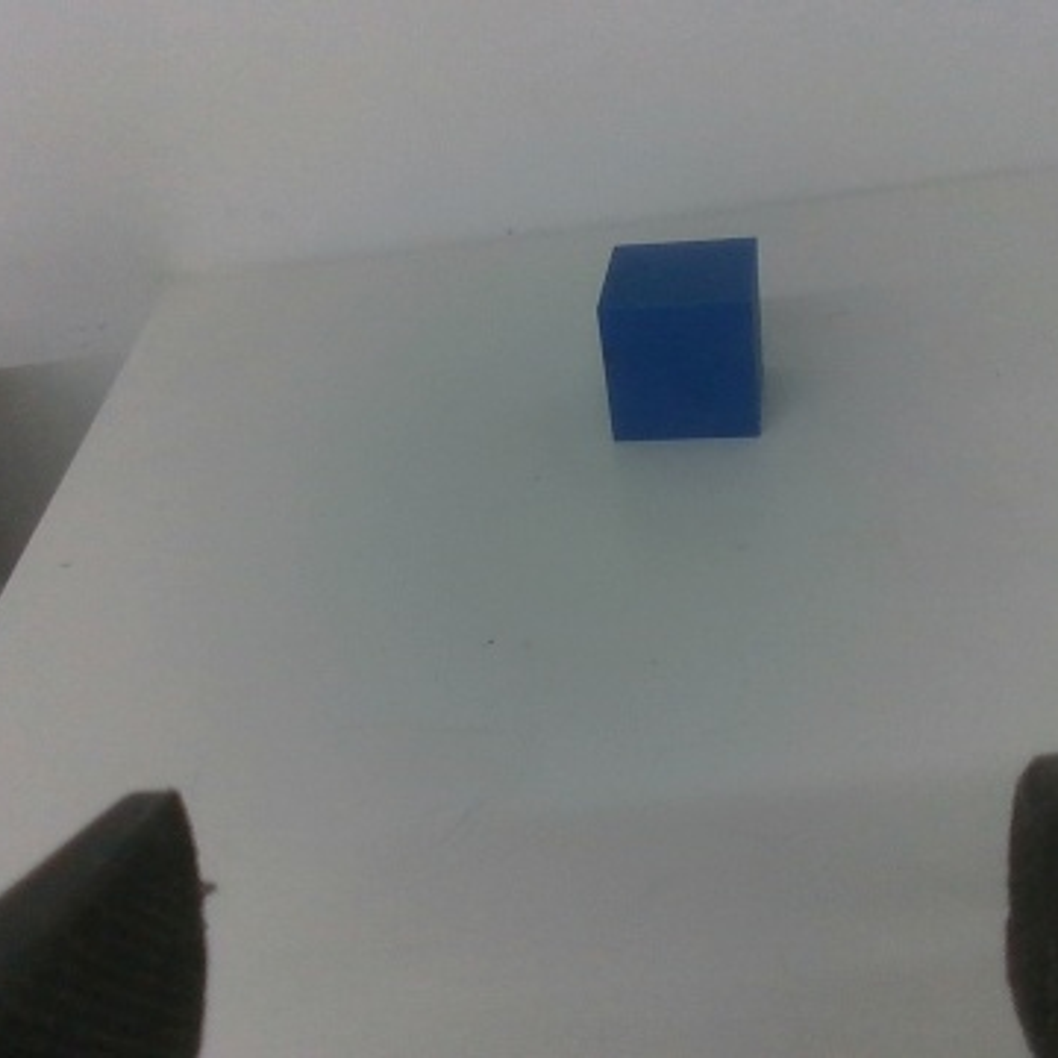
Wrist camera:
I need the width of the blue cube seen at <683, 342>. Roughly is fine. 5 cm
Camera distance of the blue cube seen at <683, 342>? Roughly is fine. 41 cm
